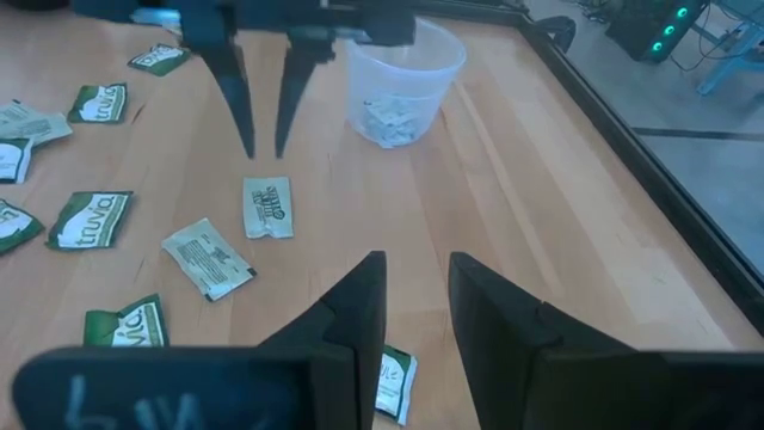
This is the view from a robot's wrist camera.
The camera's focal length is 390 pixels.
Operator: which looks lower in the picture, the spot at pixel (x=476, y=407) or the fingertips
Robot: The spot at pixel (x=476, y=407)
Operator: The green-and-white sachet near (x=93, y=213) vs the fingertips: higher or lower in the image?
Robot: Higher
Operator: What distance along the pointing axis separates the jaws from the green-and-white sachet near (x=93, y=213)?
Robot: Approx. 147 millimetres
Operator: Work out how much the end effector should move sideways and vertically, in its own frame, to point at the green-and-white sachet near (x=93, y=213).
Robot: Left 204 millimetres and down 35 millimetres
